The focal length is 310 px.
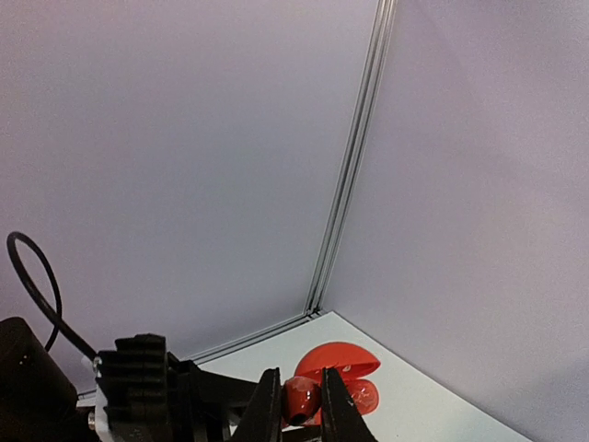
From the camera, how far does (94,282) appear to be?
0.42 metres

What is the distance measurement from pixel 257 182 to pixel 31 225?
0.40m

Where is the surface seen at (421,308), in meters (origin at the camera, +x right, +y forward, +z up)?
(0.283, 0.655, -0.201)

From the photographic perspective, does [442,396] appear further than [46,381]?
Yes

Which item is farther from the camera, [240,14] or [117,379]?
[240,14]

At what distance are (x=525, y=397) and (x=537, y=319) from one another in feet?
0.60

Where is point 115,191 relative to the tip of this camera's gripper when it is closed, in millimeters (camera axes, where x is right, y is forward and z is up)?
(-265, 314, 94)

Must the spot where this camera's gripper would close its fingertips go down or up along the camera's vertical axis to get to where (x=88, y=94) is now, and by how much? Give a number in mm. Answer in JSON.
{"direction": "up", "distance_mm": 218}

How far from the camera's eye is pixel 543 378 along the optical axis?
0.44m

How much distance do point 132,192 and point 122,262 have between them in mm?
118

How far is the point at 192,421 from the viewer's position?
0.13m

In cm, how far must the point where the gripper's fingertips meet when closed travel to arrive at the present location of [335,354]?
5.5

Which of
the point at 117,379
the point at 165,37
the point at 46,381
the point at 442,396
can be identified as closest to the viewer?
the point at 117,379

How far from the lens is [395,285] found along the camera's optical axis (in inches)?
27.66

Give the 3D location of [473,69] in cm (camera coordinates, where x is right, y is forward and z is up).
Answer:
(35.7, 51.3, 30.2)

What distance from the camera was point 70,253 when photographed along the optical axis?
38.4 cm

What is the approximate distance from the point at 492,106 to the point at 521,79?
0.270ft

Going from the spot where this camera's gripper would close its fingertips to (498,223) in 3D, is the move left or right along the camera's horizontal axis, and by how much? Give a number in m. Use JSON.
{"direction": "right", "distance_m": 0.388}

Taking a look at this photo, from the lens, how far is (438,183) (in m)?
0.60

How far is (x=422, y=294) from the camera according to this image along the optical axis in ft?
2.13

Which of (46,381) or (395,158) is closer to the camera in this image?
(46,381)

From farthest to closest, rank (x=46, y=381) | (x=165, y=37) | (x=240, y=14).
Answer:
1. (x=240, y=14)
2. (x=165, y=37)
3. (x=46, y=381)

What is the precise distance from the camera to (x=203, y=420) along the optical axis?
14.3 cm

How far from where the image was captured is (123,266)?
457 mm

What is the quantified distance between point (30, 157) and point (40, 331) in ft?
0.92

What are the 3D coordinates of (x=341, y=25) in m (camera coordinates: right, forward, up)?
(0.098, 0.577, 0.414)

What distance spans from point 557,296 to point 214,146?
0.68m
